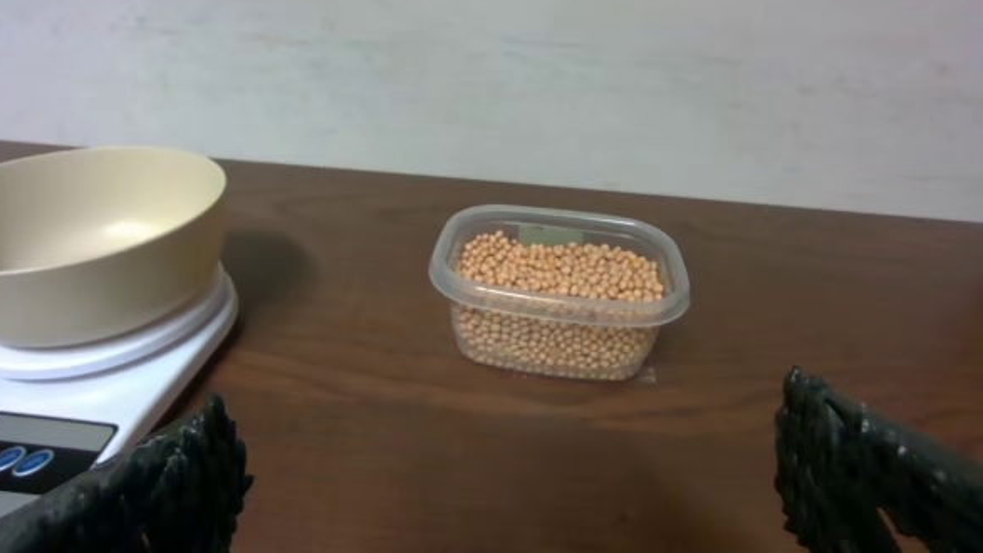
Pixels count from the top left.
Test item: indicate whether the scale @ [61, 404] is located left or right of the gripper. left
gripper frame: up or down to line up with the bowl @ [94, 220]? down
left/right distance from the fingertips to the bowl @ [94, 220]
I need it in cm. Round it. left: 28
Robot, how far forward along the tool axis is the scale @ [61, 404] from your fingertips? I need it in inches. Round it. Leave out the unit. 6
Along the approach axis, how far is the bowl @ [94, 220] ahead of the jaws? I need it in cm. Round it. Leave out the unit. 28
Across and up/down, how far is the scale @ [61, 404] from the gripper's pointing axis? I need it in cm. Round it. left: 23, down: 12
